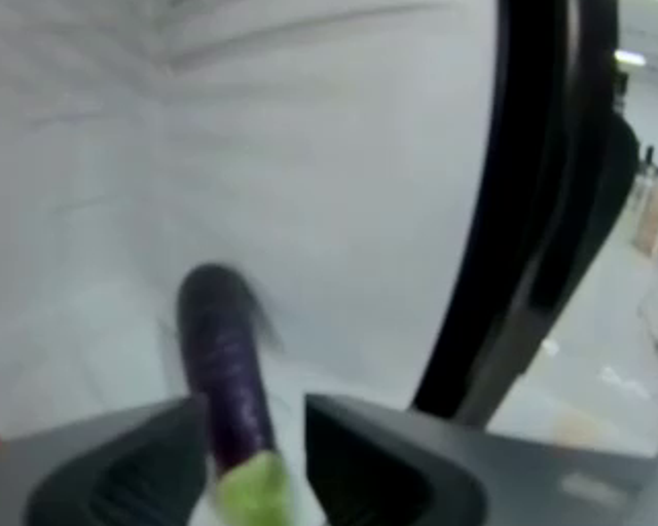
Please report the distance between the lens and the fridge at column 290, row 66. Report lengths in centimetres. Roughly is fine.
12 cm.
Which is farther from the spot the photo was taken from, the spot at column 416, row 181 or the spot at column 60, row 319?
The spot at column 60, row 319.
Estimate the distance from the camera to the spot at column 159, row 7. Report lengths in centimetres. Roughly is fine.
14 cm.
